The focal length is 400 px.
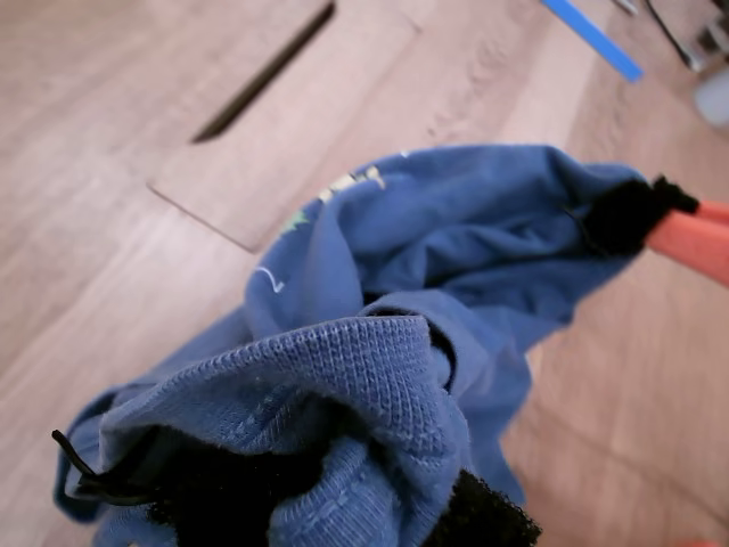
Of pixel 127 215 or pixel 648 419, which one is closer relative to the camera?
pixel 127 215

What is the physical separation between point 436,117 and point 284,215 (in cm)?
18.6

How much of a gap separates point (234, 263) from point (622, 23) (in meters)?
0.638

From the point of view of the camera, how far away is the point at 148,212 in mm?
262

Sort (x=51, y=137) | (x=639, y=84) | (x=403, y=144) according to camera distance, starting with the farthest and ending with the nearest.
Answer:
(x=639, y=84) → (x=403, y=144) → (x=51, y=137)

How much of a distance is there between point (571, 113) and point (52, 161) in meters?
0.495

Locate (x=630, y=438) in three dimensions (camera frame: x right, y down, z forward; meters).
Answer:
(0.232, 0.146, 0.345)

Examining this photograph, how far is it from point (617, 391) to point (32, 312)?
0.444 meters

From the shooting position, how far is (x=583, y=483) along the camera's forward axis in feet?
1.035

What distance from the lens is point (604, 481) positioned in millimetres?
323

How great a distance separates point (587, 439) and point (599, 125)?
356mm

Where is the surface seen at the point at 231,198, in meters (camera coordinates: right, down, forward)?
(-0.096, -0.052, 0.284)

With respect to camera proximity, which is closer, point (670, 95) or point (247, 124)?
point (247, 124)

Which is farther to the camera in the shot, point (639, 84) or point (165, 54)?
point (639, 84)

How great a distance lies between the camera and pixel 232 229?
0.279 m

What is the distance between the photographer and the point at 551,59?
470mm

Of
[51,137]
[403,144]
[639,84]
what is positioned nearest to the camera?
[51,137]

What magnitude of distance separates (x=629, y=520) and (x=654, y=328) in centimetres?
17.9

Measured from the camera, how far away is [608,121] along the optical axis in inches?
18.89

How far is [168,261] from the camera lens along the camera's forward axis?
0.258m

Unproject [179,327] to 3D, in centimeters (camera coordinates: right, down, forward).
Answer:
(-11.8, 3.6, 25.0)

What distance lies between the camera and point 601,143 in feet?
1.519

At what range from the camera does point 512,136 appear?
40.9cm
